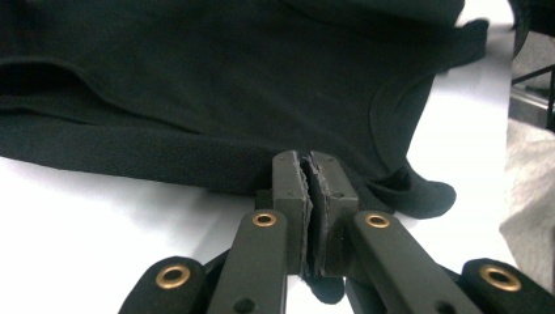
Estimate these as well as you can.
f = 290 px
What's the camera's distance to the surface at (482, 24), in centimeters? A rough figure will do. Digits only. 21
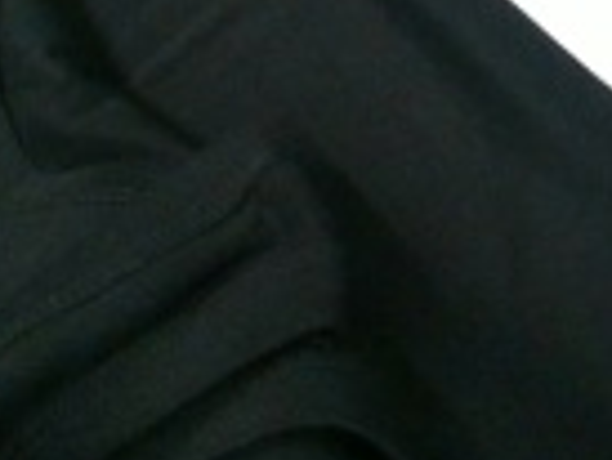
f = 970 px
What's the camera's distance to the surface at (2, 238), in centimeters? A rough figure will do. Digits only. 22
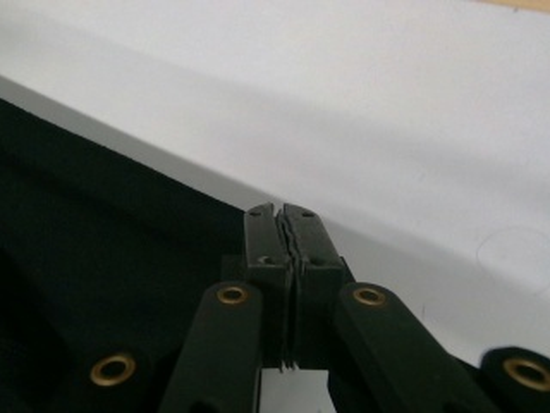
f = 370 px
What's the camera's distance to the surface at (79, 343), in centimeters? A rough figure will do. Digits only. 19
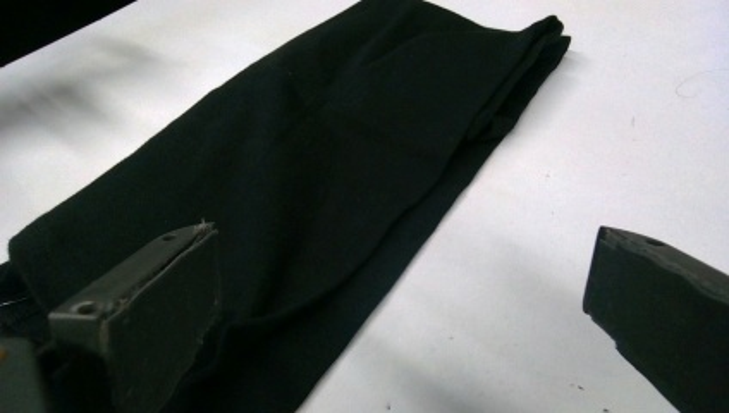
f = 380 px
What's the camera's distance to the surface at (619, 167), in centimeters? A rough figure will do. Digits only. 18
